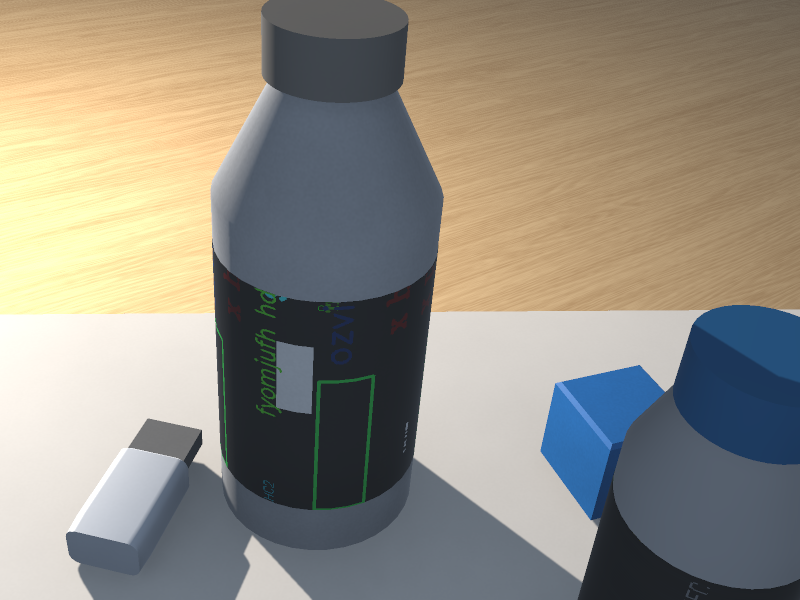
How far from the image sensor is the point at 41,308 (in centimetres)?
85.5

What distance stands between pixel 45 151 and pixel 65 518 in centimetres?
94.5

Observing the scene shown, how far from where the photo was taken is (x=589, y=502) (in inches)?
10.22

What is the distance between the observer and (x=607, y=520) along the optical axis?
0.639 feet

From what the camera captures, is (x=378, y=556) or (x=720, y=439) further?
(x=378, y=556)

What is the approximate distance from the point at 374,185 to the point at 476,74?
126.5 cm

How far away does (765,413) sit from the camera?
15.9cm

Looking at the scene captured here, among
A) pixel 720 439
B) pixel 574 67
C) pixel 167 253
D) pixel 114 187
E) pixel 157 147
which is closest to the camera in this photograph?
pixel 720 439

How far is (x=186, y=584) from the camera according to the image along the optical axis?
23.4 centimetres

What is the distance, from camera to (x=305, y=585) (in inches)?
9.31

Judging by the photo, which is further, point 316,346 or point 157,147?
point 157,147

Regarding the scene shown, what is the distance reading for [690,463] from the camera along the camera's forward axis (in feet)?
0.563

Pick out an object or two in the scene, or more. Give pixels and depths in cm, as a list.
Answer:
- plug [135,499]: 24.0 cm

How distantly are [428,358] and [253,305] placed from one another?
0.118m

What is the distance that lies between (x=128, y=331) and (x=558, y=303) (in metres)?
0.659

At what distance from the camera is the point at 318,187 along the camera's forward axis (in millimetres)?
192

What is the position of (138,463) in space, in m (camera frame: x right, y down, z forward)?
(-0.069, 0.043, 0.250)

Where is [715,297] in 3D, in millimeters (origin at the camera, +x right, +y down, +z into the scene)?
(319, -3, 958)
